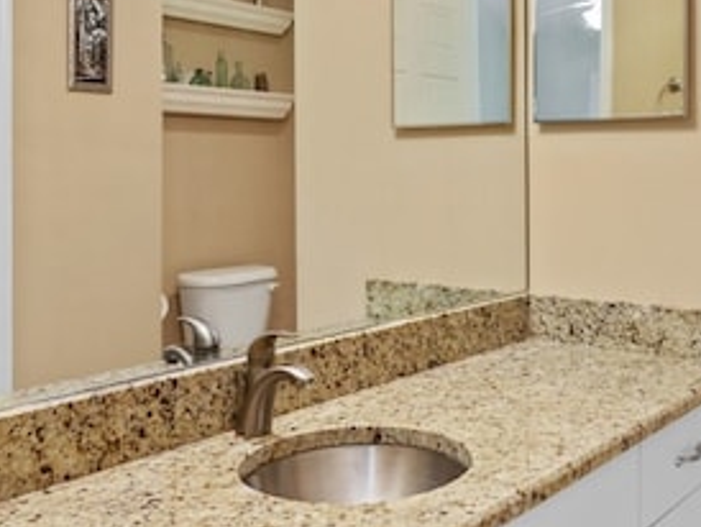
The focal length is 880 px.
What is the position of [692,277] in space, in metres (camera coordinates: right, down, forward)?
(0.74, 0.03, 1.85)

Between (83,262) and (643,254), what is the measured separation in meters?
1.19

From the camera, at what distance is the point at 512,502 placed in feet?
3.78

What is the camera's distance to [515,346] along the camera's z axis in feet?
6.72

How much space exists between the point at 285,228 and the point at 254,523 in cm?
64

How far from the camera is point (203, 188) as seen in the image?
1489mm

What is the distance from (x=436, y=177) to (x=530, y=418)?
0.68 metres

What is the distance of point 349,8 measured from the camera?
175 centimetres

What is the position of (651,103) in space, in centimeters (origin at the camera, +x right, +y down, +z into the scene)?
(66, -35, 186)

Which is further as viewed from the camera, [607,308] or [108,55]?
[607,308]

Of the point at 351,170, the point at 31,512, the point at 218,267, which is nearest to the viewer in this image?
the point at 31,512

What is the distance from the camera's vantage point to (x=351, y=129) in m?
1.78

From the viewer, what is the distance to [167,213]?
1.42 metres

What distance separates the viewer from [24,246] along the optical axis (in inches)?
49.5

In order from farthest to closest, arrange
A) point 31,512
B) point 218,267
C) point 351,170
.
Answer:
point 351,170 > point 218,267 > point 31,512

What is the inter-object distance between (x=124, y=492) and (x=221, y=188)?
51 cm

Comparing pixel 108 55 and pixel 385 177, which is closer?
pixel 108 55

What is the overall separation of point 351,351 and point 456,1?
0.87 meters

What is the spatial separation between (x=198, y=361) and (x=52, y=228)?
1.03ft

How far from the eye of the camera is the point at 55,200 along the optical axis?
1.28 m

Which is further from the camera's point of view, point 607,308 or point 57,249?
point 607,308

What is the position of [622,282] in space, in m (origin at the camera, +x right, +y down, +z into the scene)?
(0.62, 0.04, 1.97)

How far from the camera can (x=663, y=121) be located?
73.2 inches
